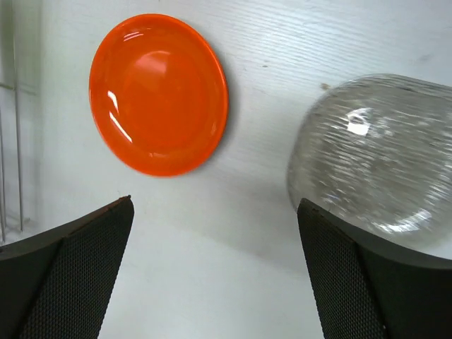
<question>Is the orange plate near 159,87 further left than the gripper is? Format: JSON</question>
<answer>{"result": true}</answer>
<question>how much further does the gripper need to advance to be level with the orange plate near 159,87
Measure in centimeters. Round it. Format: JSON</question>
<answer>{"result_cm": 16}</answer>
